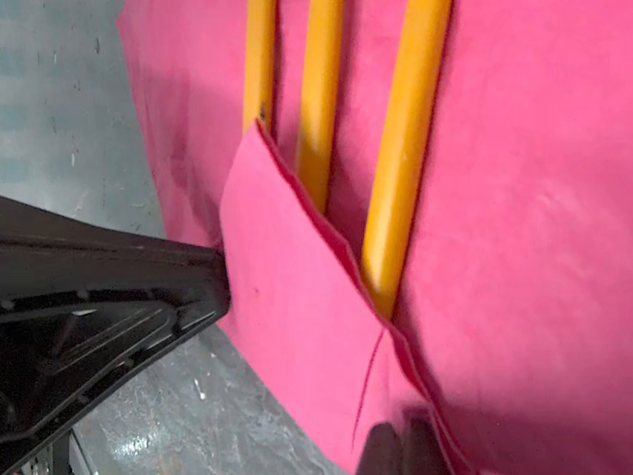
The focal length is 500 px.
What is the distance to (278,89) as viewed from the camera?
11.9 cm

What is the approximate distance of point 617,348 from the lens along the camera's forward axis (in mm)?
63

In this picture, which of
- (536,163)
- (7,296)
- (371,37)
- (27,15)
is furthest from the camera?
(27,15)

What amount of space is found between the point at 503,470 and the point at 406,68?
2.51 inches

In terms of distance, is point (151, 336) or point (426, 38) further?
point (151, 336)

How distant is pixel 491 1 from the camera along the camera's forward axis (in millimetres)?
69

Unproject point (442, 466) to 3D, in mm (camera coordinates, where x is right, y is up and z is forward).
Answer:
(21, -35, 84)

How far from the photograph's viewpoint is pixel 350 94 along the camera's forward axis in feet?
0.324

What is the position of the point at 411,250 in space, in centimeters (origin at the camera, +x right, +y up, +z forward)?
(1.8, -0.2, 9.2)

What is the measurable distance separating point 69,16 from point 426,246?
0.258m

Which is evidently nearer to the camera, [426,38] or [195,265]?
[426,38]

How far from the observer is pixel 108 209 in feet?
0.823

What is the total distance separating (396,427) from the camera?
9.8 cm

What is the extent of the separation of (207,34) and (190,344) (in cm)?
9.9

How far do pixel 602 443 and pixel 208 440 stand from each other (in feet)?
0.473

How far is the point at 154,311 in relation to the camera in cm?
14.8

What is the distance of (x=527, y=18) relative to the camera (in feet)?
0.212

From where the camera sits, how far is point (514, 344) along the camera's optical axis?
0.076m

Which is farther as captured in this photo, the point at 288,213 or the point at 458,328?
the point at 288,213

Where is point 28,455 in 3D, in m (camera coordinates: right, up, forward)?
(-0.075, -0.054, 0.159)

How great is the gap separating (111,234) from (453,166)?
101mm

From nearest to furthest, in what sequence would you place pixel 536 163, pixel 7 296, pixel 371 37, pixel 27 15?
pixel 536 163 < pixel 371 37 < pixel 7 296 < pixel 27 15
